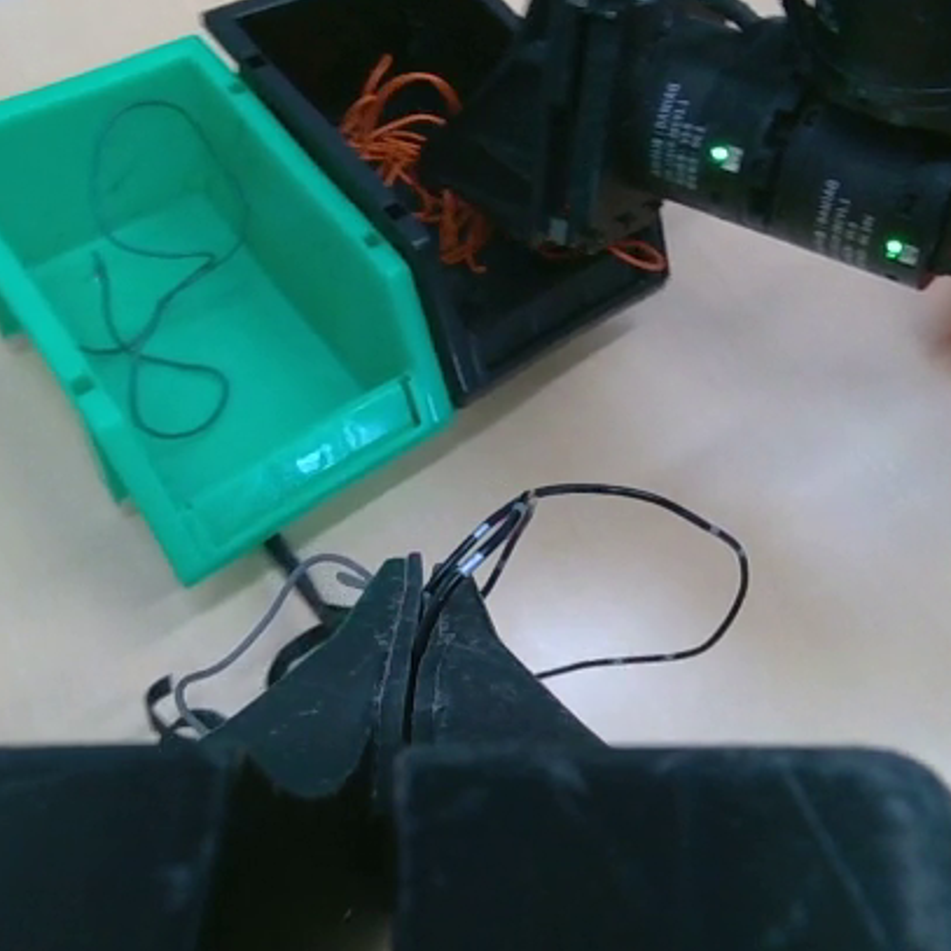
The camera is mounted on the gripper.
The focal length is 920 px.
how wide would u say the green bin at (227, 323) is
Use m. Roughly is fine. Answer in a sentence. I'd say 0.12 m.
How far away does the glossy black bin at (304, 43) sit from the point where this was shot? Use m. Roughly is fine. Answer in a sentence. Its depth is about 0.38 m.
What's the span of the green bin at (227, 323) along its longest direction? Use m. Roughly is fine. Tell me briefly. Somewhere around 0.18 m.
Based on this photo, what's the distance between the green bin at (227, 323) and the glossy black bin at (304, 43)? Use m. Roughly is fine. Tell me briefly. About 0.12 m.
